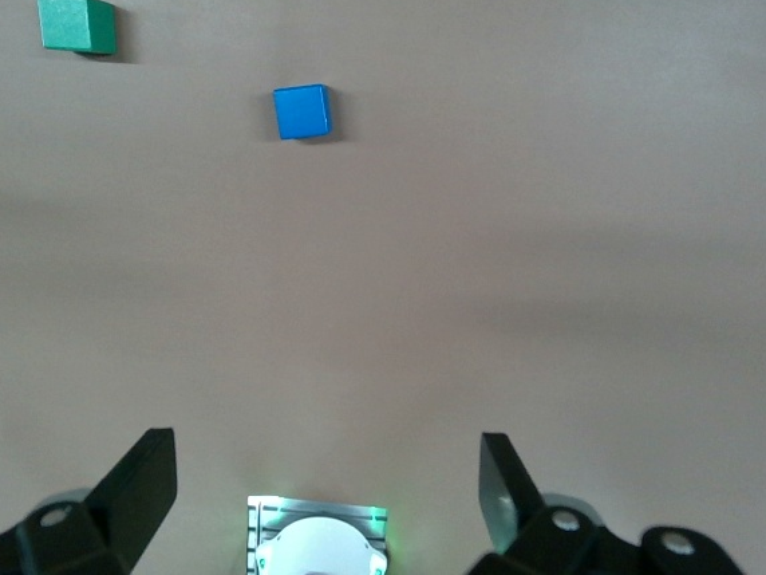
The blue block seen at (303, 111) is roughly 2 in across.
